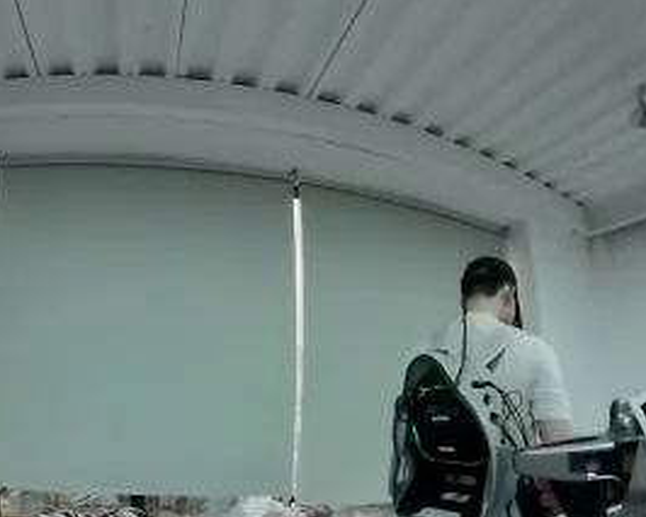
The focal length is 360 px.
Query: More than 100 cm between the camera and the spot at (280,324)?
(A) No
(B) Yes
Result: B
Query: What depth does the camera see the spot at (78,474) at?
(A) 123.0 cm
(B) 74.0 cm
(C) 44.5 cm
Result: A
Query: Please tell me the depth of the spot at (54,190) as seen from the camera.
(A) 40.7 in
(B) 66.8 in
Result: B
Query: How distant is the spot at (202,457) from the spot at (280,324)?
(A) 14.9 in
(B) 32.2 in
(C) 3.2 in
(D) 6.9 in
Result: B
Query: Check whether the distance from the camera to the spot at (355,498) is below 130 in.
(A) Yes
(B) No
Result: A
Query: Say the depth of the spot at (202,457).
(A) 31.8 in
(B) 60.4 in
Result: B
